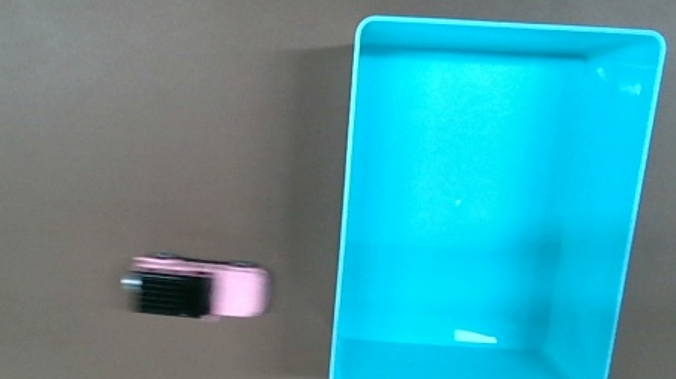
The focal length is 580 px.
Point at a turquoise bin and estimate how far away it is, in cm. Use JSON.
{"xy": [500, 134], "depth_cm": 56.2}
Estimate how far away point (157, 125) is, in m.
0.575
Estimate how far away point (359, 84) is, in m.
0.558
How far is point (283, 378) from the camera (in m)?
0.622
